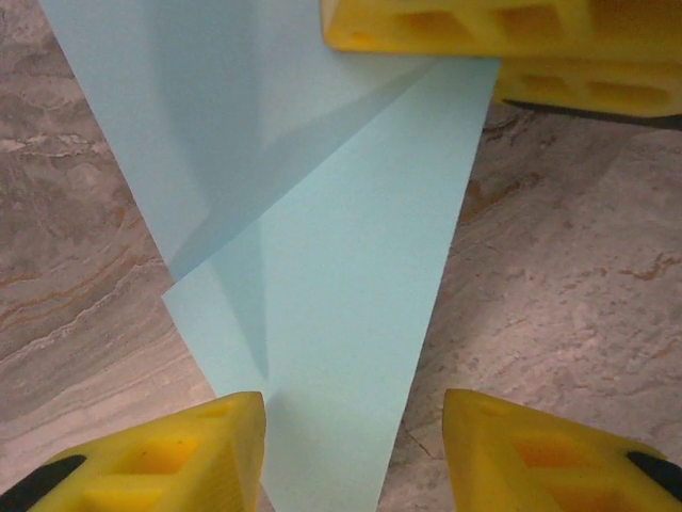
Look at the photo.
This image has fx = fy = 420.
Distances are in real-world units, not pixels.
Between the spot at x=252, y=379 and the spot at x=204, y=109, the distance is 3 inches.
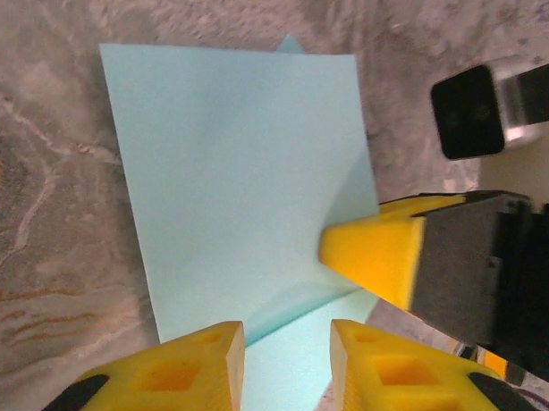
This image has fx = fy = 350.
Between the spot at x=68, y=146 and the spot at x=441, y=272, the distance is 5 inches.
